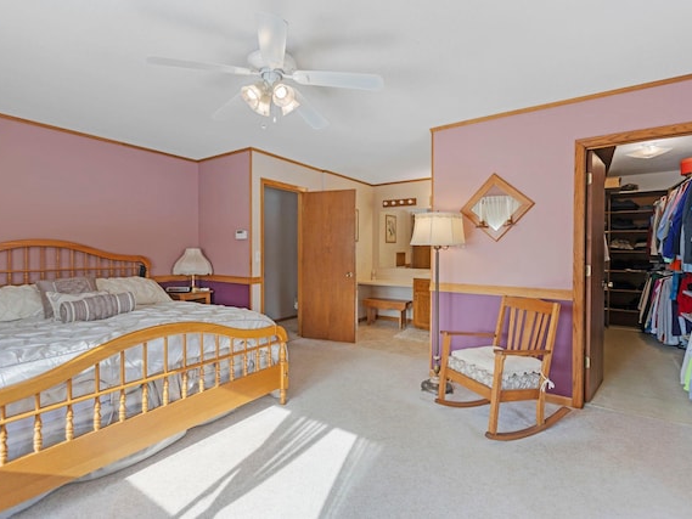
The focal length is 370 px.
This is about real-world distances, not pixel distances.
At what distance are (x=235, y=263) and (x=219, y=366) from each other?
2.12 meters

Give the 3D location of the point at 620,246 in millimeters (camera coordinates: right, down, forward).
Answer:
(4068, -200, 5614)

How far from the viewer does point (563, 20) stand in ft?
6.26

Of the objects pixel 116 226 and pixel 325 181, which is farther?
pixel 325 181

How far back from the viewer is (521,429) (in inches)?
97.6

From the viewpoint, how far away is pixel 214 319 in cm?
279

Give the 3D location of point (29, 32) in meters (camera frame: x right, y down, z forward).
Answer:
(-1.71, -1.23, 1.92)

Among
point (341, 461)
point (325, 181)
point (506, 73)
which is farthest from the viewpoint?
point (325, 181)

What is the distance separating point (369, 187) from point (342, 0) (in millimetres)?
4567

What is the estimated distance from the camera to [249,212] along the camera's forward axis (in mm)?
4228

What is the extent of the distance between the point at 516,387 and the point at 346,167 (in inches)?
141

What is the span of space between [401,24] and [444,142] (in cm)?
169

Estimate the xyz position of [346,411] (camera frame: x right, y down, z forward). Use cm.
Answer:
(0, 112, 271)

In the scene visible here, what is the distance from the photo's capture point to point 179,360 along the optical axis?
2269mm

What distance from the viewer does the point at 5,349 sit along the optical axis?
6.21 feet

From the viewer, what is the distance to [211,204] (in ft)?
15.1

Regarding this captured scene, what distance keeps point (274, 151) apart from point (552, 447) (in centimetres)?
380

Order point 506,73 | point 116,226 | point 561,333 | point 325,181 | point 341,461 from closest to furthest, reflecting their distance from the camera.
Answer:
point 341,461
point 506,73
point 561,333
point 116,226
point 325,181

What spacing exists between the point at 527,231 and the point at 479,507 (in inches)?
83.9

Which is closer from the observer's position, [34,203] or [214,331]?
[214,331]

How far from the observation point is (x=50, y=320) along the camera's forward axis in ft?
8.89

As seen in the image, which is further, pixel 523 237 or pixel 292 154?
pixel 292 154

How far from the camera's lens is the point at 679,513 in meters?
1.72
